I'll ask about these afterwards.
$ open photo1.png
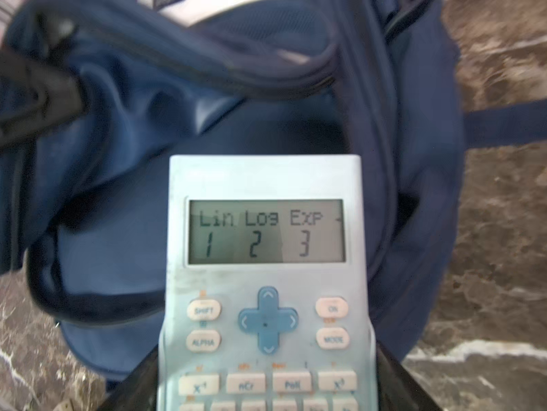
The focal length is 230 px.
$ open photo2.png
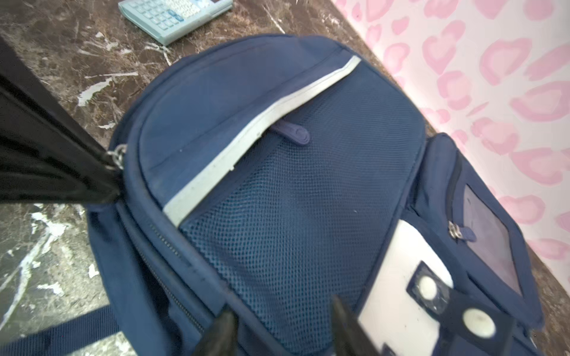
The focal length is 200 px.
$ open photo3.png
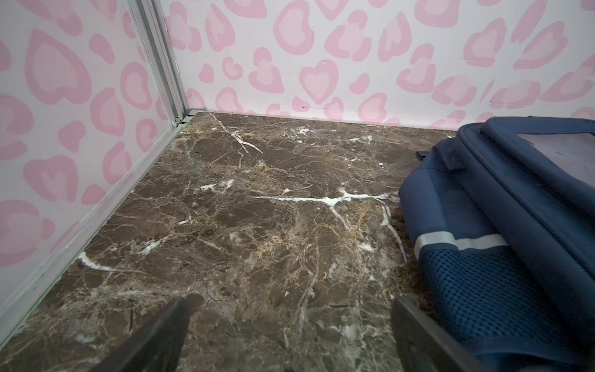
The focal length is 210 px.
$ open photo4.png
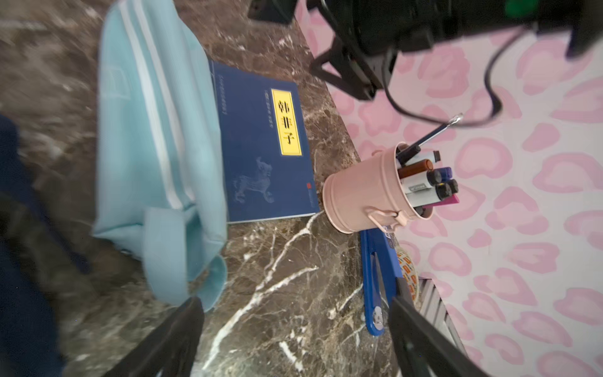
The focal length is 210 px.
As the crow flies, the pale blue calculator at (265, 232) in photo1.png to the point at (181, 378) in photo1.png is 5.3 cm.
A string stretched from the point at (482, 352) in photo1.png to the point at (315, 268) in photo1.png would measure 14.0 cm.
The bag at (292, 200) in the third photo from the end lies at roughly 12.0 cm from the camera.
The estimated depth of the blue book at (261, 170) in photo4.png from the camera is 25.6 cm.
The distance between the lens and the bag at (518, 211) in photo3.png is 17.1 cm.
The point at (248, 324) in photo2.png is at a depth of 7.1 cm.
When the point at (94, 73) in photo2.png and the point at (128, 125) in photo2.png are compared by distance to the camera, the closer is the point at (128, 125) in photo2.png.
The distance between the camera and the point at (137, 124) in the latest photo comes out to 16.1 cm.
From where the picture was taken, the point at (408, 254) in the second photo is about 16.3 cm away.
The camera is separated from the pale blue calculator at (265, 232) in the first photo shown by 8.3 cm.
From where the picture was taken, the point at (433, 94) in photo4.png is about 36.8 cm away.
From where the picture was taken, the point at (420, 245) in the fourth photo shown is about 46.0 cm away.
